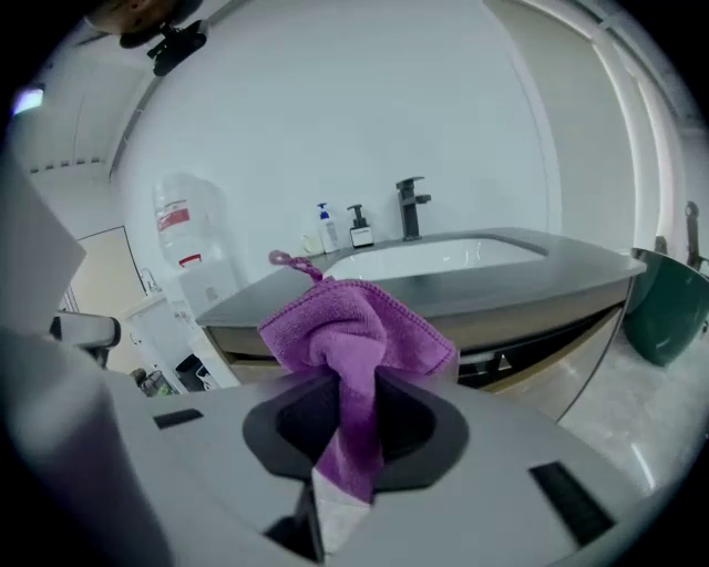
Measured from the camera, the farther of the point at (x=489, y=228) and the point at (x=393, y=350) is the point at (x=489, y=228).
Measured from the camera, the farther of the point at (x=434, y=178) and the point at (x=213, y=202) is the point at (x=213, y=202).
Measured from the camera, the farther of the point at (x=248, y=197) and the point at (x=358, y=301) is the point at (x=248, y=197).
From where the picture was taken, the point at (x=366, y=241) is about 56.2 centimeters away.
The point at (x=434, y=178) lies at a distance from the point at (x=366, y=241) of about 32.9 centimeters.
